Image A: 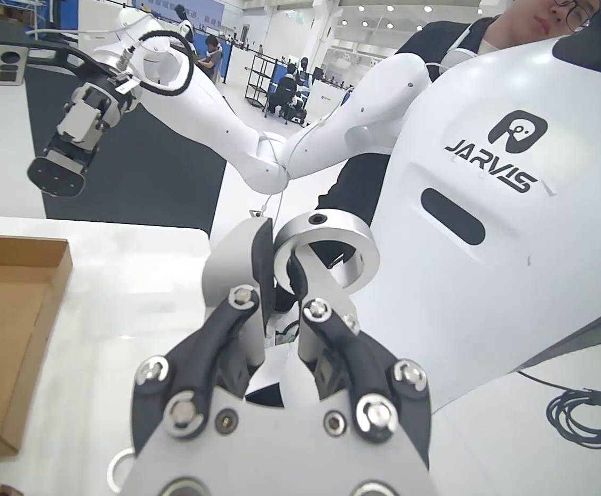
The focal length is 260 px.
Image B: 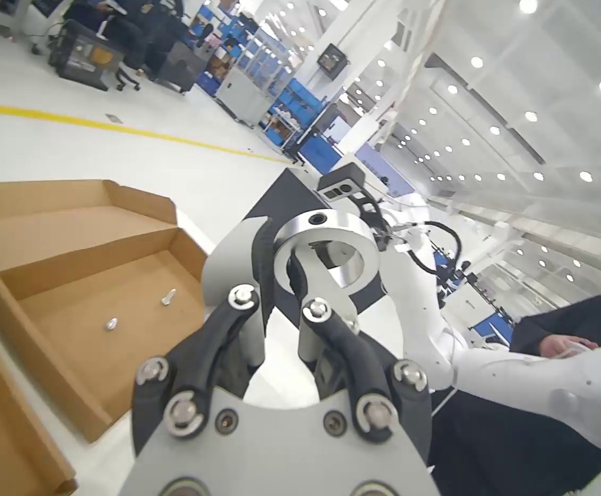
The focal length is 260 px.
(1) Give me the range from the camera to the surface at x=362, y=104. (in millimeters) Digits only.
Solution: 6784
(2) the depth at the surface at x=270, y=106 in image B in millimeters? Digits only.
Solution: 5472
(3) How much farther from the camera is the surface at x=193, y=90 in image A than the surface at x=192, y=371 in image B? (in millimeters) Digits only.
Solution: 326
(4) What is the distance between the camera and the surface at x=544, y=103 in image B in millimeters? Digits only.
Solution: 4543
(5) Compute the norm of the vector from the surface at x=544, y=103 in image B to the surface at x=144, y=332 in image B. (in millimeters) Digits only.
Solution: 6886
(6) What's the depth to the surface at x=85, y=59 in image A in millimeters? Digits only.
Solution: 267
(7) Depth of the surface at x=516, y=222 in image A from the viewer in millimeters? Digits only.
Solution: 182
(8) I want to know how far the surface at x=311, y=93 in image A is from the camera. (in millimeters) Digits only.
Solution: 5678
